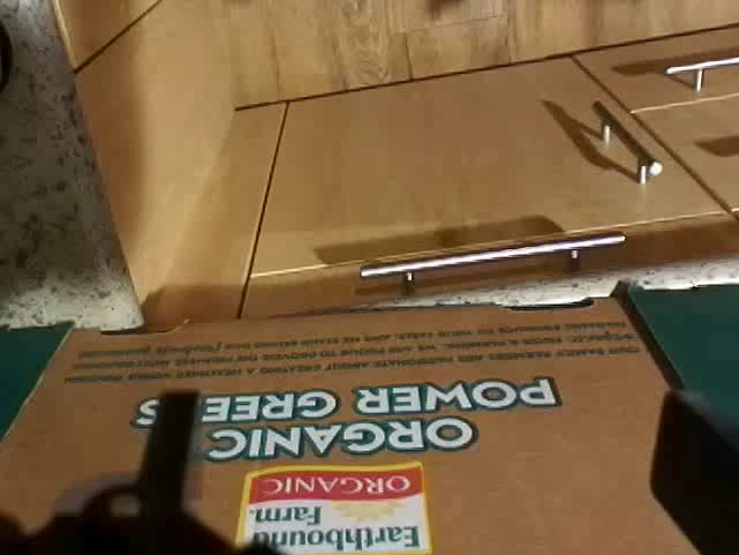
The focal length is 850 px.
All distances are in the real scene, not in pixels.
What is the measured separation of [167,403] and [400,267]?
558 mm

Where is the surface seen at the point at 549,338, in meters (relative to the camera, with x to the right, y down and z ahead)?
(0.114, 0.040, 0.564)

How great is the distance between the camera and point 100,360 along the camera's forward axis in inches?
22.69

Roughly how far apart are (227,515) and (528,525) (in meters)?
0.15

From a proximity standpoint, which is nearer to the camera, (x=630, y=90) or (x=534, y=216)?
(x=534, y=216)

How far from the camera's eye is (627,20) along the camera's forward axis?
1404 millimetres

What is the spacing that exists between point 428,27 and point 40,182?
3.052ft

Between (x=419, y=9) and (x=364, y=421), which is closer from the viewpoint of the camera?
(x=364, y=421)

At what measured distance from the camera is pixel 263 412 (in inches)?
19.96

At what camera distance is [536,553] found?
1.310ft

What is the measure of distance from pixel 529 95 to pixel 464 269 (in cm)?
52.8

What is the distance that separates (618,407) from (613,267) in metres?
0.18

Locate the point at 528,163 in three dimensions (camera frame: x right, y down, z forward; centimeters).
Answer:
(16.4, -11.9, 92.8)

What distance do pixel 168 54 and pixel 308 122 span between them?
1.023 ft

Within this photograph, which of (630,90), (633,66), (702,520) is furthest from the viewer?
(633,66)

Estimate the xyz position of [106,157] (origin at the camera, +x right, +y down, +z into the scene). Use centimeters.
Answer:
(-19.5, -8.9, 61.5)

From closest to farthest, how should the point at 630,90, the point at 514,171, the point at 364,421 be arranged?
the point at 364,421 < the point at 514,171 < the point at 630,90

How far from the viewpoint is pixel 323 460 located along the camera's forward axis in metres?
0.46

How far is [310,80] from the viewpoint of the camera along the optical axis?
1.42 metres

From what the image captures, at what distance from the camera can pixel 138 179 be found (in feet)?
2.29

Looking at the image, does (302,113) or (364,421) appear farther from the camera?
(302,113)

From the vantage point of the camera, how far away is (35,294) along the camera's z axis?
624 mm

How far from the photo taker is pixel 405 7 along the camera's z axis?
1381 mm
